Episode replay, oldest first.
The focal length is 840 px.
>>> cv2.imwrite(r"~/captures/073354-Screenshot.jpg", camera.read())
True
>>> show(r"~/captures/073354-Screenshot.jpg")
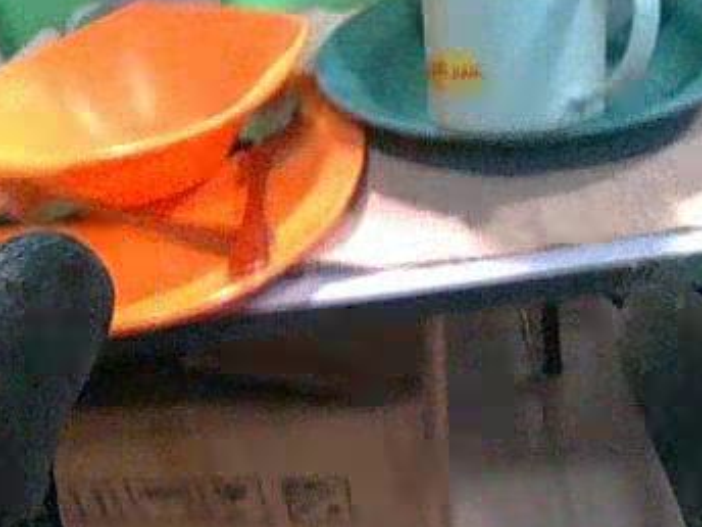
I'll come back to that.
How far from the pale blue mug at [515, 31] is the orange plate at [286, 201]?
approx. 4.8 in
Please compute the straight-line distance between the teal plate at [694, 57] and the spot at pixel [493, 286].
approx. 6.9 in
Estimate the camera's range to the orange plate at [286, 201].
approx. 14.6 in
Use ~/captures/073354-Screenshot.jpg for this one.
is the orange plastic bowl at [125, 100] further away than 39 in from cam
no
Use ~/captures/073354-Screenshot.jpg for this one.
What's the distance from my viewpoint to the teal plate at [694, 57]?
approx. 15.9 in
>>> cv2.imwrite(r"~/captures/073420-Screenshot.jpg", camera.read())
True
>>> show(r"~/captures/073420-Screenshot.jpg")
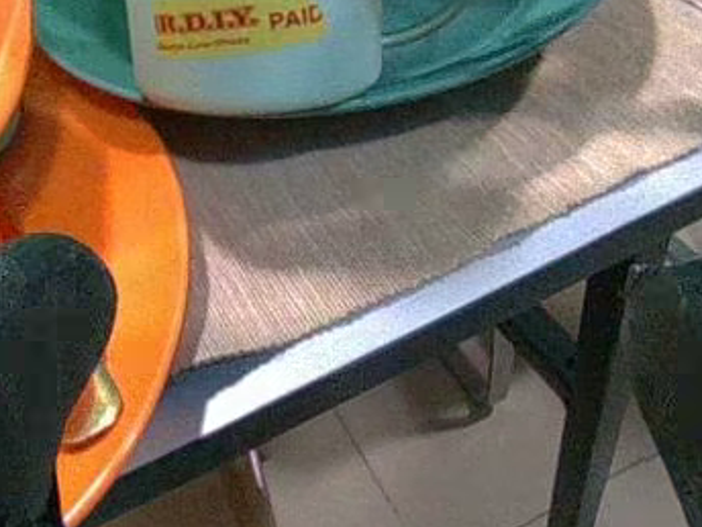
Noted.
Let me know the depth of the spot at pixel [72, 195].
approx. 9.9 in
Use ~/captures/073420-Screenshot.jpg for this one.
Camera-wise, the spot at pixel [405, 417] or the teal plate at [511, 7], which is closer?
the teal plate at [511, 7]
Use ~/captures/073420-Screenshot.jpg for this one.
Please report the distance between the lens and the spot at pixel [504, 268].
approx. 9.1 in
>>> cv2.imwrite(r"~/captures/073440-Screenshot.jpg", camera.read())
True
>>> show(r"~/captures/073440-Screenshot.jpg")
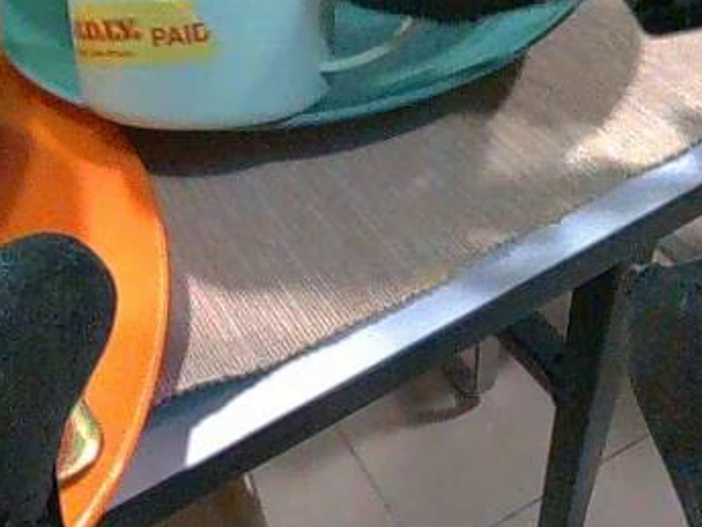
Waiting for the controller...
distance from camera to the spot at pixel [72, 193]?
approx. 9.6 in
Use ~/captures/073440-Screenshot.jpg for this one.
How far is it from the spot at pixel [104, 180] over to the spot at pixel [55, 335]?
approx. 6.7 in
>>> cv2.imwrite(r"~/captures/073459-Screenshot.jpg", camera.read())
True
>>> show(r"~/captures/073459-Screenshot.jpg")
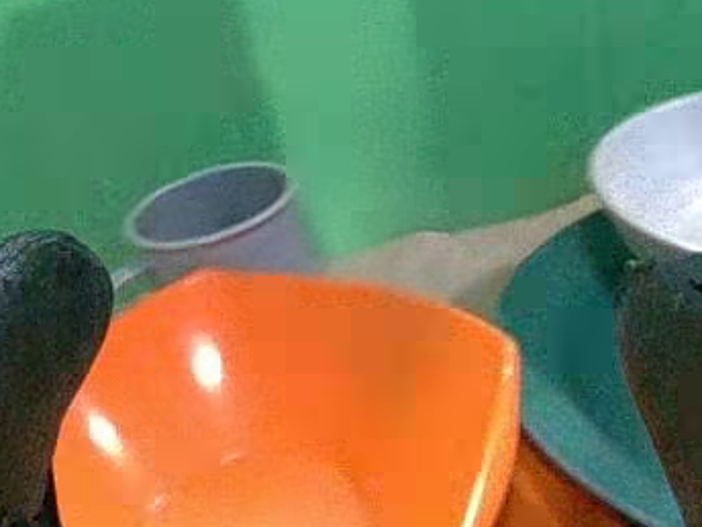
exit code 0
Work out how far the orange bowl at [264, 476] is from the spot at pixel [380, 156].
approx. 7.3 in
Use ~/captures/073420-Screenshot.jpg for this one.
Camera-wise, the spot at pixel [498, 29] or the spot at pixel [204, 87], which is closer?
the spot at pixel [204, 87]
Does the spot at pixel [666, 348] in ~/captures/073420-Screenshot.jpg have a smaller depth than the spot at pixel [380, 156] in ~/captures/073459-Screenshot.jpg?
yes
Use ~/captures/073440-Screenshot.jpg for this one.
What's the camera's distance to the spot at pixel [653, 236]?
approx. 9.4 in
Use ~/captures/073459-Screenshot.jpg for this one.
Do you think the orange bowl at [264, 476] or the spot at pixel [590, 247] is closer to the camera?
the orange bowl at [264, 476]
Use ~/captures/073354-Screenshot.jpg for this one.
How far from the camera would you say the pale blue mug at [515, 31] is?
approx. 12.7 in
